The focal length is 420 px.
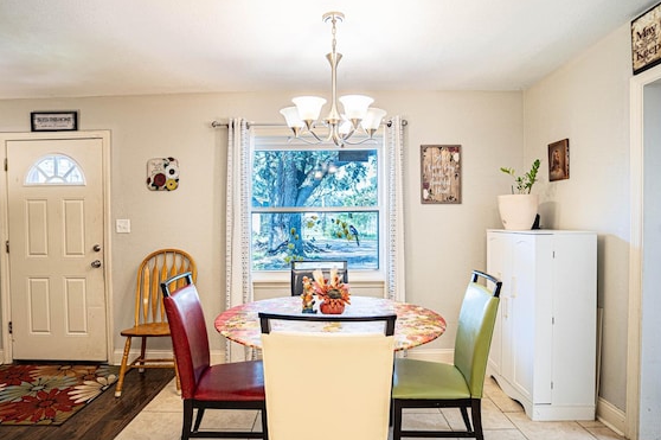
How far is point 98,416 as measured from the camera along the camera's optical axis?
8.78 ft

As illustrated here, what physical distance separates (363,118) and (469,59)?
1233 mm

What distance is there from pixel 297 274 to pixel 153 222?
1.53 meters

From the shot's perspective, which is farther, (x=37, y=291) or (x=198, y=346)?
(x=37, y=291)

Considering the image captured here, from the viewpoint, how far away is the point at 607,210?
2613mm

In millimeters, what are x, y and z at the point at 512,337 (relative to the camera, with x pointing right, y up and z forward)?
(1258, -814, 2910)

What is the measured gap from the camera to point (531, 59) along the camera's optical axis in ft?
9.74

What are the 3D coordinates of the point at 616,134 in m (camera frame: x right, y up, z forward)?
(1.70, 0.51, 2.54)

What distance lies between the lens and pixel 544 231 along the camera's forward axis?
8.85 ft

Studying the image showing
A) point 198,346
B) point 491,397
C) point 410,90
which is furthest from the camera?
point 410,90

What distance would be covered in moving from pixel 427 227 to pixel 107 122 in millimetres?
2956

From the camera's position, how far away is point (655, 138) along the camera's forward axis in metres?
2.34

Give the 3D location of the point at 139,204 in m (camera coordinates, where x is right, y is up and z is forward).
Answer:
(-1.69, 0.13, 3.66)

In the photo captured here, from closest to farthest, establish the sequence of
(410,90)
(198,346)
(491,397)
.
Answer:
1. (198,346)
2. (491,397)
3. (410,90)

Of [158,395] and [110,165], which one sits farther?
[110,165]

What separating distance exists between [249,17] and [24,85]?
233 cm

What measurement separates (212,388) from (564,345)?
2121 mm

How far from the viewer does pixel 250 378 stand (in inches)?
82.8

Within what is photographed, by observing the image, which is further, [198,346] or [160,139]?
[160,139]

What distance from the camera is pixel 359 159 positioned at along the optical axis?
3867mm

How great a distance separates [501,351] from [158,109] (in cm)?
343

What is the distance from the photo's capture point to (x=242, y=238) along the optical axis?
3.52 m

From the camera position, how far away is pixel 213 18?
229 cm
